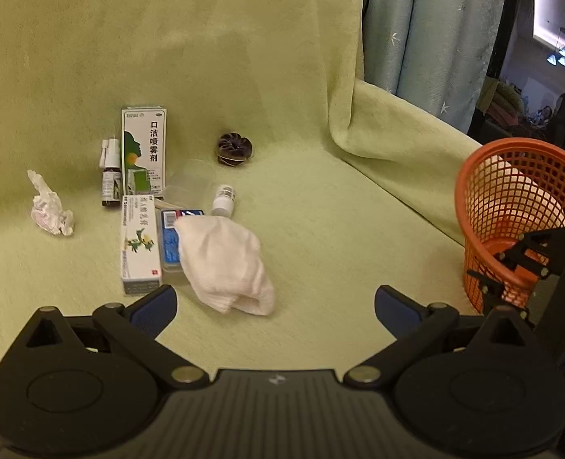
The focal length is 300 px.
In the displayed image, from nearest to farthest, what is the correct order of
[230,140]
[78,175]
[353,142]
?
[78,175] → [230,140] → [353,142]

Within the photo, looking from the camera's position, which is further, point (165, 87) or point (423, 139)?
point (423, 139)

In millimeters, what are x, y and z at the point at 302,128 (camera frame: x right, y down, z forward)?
(36, -182, 524)

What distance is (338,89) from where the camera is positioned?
20.56 inches

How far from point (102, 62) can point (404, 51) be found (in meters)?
0.550

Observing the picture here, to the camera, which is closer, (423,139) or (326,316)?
(326,316)

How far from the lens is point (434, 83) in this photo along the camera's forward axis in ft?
1.588

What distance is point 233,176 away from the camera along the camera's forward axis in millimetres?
431

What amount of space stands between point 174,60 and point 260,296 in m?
0.289

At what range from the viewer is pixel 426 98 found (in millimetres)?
504

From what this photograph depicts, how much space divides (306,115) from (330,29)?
16.5 centimetres

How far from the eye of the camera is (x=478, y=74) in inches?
19.14

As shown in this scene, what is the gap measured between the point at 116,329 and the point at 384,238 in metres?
0.387

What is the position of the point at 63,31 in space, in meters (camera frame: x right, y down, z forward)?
(-0.232, -0.204, 0.199)

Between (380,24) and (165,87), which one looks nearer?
(165,87)

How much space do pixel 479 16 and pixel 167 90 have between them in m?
0.588

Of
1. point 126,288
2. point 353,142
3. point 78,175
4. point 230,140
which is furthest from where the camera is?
point 353,142

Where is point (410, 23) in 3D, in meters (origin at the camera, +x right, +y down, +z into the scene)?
(0.267, -0.421, 0.474)

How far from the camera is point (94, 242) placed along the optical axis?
27.5cm

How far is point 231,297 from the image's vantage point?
0.238 metres

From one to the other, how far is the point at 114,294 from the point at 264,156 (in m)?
0.335

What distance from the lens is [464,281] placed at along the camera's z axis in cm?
36.4

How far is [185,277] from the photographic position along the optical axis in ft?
0.876
